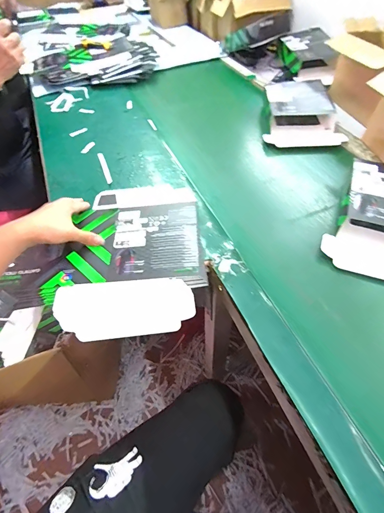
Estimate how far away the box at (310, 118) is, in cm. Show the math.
Edges: (262, 137), (347, 138)
Real size ≈ 22.7 cm
Apparent size = √((347 - 262)² + (138 - 137)²) = 85 px
Focal length ≈ 290 px
Distance = focal length · real size / apparent size = 290 · 22.7 / 85 = 77.4 cm
